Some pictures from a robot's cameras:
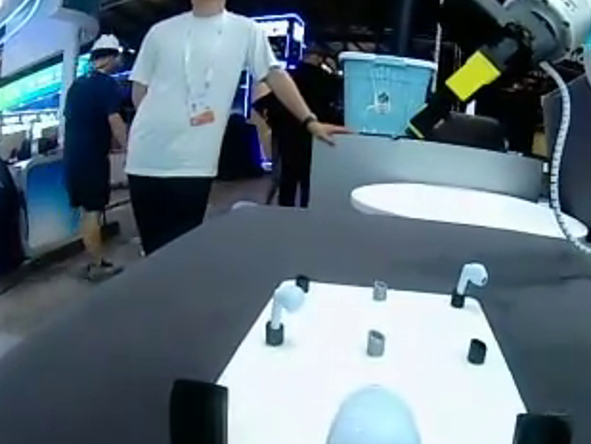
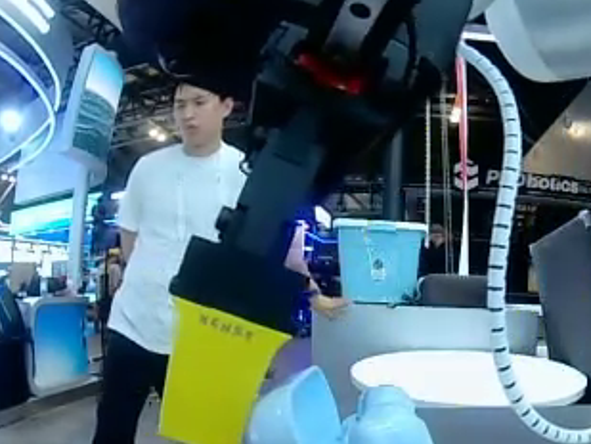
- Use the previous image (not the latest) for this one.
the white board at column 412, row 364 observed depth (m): 0.2
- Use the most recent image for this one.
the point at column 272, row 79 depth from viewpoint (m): 0.1
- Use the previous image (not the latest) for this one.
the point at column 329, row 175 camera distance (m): 1.4
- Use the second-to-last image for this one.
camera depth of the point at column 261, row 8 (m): 5.9
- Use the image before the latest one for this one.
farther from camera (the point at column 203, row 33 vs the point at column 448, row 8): point at column 203, row 33
